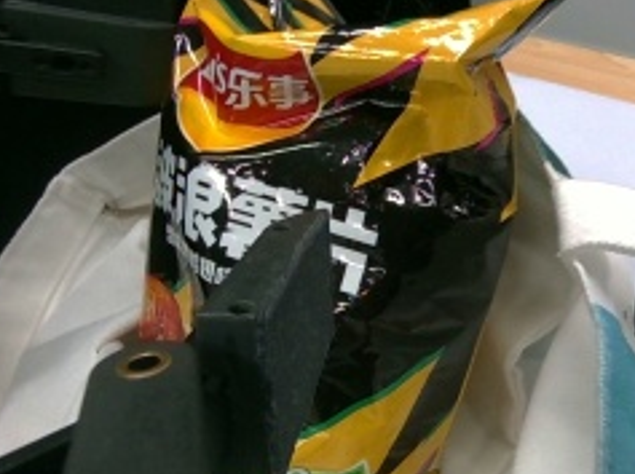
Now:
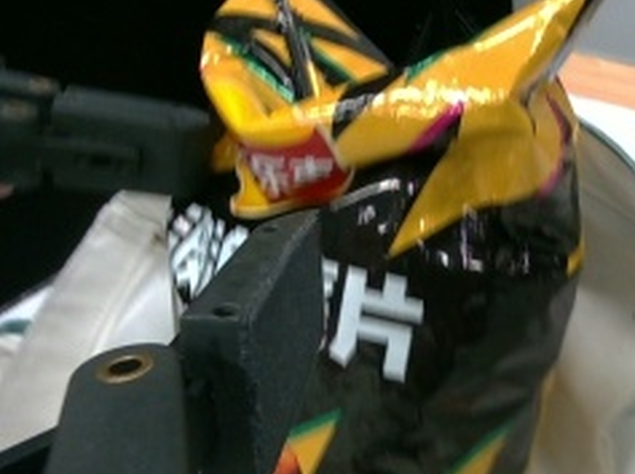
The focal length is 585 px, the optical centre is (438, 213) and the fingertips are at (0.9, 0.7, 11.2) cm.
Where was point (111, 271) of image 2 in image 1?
[61, 239]
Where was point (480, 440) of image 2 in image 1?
[417, 362]
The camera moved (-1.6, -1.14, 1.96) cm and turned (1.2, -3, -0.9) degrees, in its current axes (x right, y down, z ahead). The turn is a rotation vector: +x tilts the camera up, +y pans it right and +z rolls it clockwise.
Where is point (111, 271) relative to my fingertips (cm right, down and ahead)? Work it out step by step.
Same point in image 1: (61, 239)
Lens distortion: small, but the point shifts too little to triangulate reliably
Depth ≈ 26.9 cm
Right of the camera ≈ -15.2 cm
Down from the camera ≈ 2.7 cm
From the fingertips = (right, down, depth) − fingertips = (-15.2, 2.7, 26.9) − (0.9, 0.7, 11.2) = (-16.1, 2.0, 15.7) cm
Would the fingertips close on that exact spot? no
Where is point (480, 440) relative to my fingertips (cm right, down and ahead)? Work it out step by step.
Same point in image 1: (417, 362)
Lens distortion: small
Corrected for the turn = (417, 362) rotated by (-1.2, 3, 0.9) degrees = (445, 375)
Shift in y = 375 − 440 = -65 px
Pixels from centre = 375 − 213 = 162 px
Depth = (focal length × move down − pixels from centre × move ahead) / shift = (585 × (-1.14) − 162 × 1.96) / (-65) = (-666.9 − 317.52) / (-65) = -984.42 / (-65) = 15.1 cm
Right of the camera = (x − centre x) × depth / focal length = (480 − 438) × 15.1 / 585 = 1.1 cm
Down from the camera = (y − centre y) × depth / focal length = (440 − 213) × 15.1 / 585 = 5.9 cm
From the fingertips = (right, down, depth) − fingertips = (1.1, 5.9, 15.1) − (0.9, 0.7, 11.2) = (0.2, 5.2, 3.9) cm
Would the fingertips close on that exact spot? no
